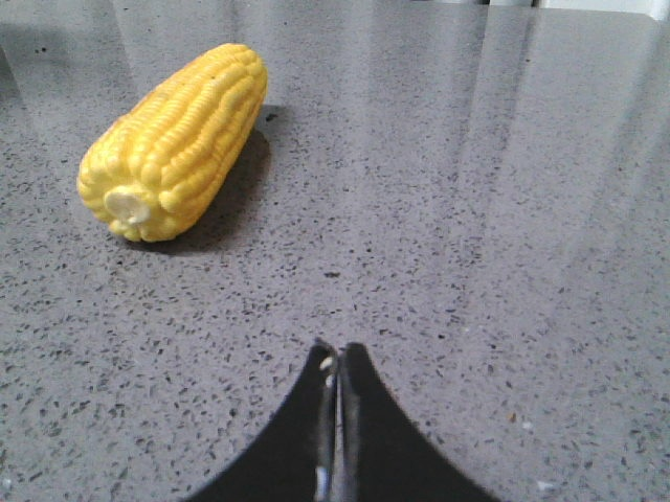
Q: For my depth test, please say which of the surface at (541, 240) and the surface at (1, 328) is the farther object.
A: The surface at (541, 240).
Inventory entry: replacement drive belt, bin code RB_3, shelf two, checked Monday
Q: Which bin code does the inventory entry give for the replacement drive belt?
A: RB_3
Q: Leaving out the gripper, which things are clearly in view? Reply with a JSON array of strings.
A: ["corn cob", "speckled grey surface"]
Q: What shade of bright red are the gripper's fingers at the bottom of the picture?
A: They're black, not red.
Q: What's the distance to the corn @ (173, 141) from the camera position?
A: Approx. 19.9 centimeters.
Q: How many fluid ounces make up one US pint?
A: 16 fluid ounces
Q: depth of the surface at (103, 357)
A: Approx. 17.0 centimeters.
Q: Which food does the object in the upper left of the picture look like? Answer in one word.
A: Corn
